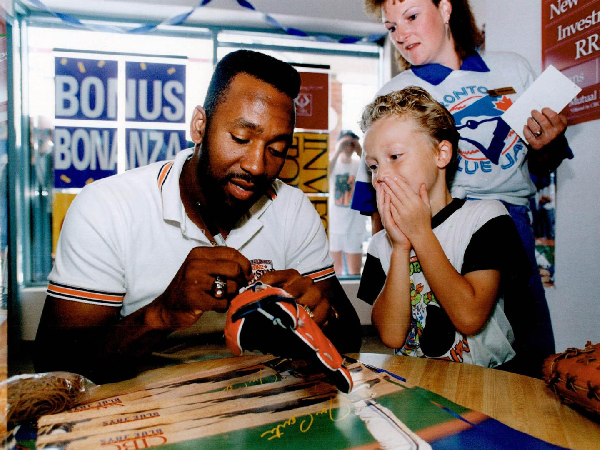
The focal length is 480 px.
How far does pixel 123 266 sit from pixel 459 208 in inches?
32.1

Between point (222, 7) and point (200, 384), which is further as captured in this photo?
point (222, 7)

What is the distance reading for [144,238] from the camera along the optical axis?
3.66ft

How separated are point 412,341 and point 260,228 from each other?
47 cm

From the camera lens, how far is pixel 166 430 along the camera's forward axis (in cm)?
71

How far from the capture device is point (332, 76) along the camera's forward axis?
1.25 m

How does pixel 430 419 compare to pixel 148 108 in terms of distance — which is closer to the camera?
pixel 430 419

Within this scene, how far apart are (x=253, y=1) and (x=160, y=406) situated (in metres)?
0.94

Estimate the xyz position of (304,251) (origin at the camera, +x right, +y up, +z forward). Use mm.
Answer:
(12, -69, 1233)

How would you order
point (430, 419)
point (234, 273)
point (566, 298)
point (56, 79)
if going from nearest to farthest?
point (430, 419)
point (234, 273)
point (56, 79)
point (566, 298)

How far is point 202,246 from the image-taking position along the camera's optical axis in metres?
1.14

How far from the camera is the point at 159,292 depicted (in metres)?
1.11

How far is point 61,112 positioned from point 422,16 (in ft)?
3.04

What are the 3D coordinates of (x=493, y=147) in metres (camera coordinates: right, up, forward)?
(0.51, 0.21, 1.29)

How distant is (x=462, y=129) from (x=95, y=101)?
0.91 m

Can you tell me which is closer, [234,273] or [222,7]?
[234,273]

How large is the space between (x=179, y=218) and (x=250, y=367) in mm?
391

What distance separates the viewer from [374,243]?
49.3 inches

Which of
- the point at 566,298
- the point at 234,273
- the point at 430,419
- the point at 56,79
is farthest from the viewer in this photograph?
the point at 566,298

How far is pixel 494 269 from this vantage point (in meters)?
1.13

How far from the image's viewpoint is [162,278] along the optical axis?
1.12 metres

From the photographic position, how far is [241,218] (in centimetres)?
119

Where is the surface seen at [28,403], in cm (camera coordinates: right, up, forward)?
(-42, -28, 74)
